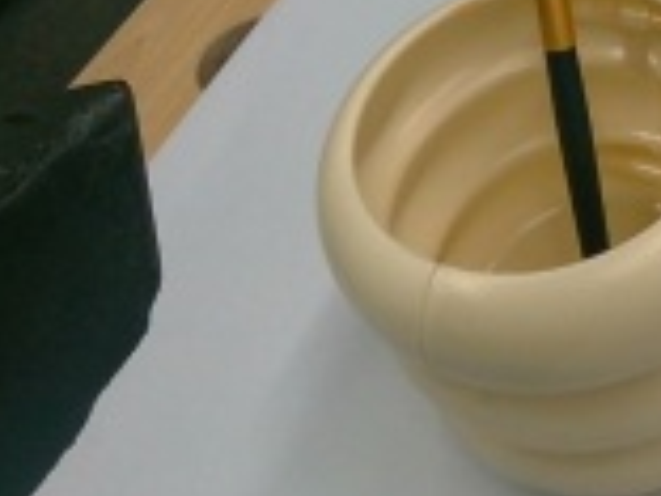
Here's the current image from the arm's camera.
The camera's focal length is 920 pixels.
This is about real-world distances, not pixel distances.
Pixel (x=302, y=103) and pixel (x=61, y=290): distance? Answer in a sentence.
Pixel (x=302, y=103) and pixel (x=61, y=290) are 285 mm apart.
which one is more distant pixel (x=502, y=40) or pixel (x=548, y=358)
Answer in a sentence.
For pixel (x=502, y=40) versus pixel (x=548, y=358), the deeper object is pixel (x=502, y=40).
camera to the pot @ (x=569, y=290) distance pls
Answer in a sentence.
The estimated depth of the pot @ (x=569, y=290) from the camera is 162 mm.
